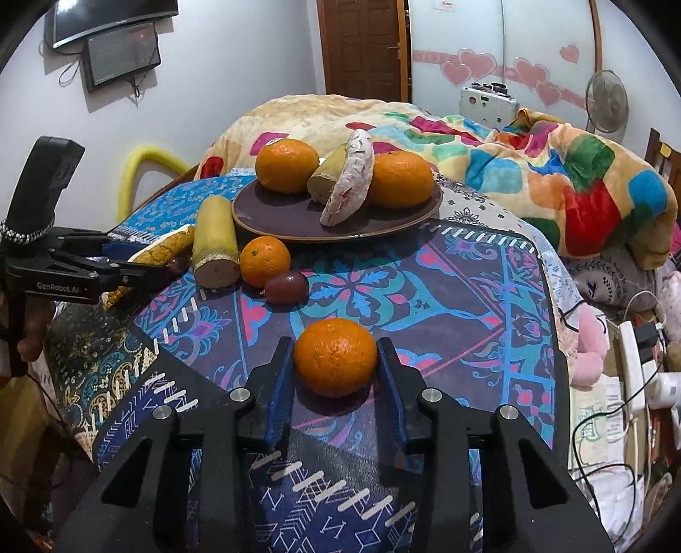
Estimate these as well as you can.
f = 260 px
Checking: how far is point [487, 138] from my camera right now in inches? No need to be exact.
Around 27 inches.
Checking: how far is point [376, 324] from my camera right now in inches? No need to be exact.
Around 6 inches.
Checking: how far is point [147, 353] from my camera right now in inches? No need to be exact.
Around 5 inches.
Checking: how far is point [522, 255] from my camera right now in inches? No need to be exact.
Around 7 inches.
